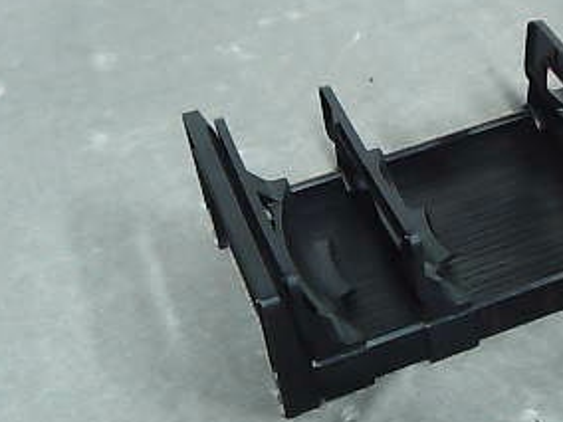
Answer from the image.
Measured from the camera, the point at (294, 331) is 34.4 cm away.
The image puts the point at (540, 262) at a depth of 40.9 cm.
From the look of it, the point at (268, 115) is 51.6 cm from the camera.
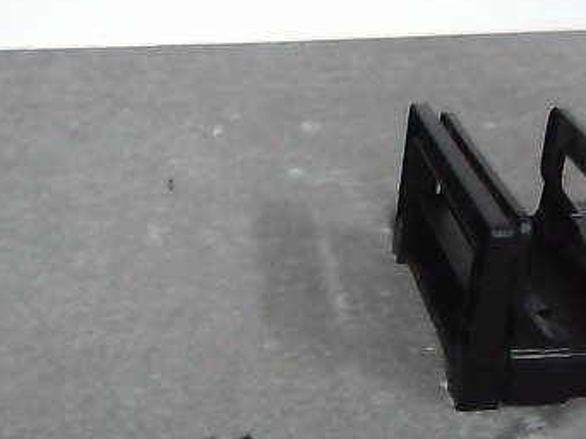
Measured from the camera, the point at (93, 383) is 30.6 cm away.
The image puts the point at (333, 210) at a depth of 43.8 cm.
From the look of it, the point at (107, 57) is 67.7 cm from the camera.
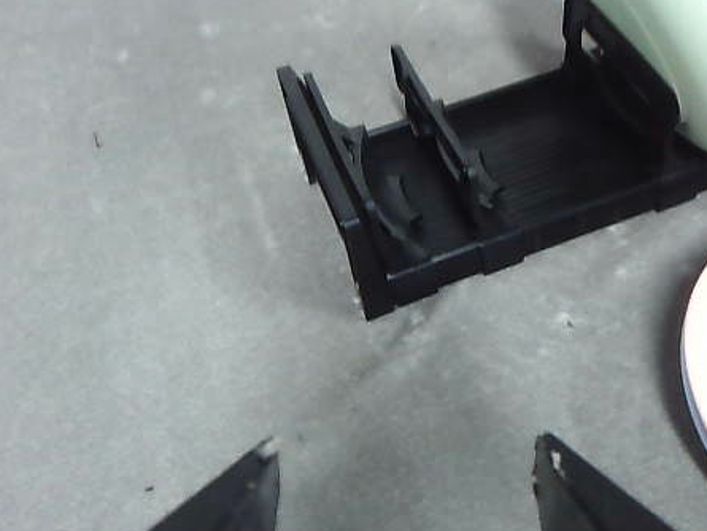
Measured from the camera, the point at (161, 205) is 44.7 cm away.
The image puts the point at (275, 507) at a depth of 11.8 cm.
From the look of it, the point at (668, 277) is 36.7 cm from the camera.
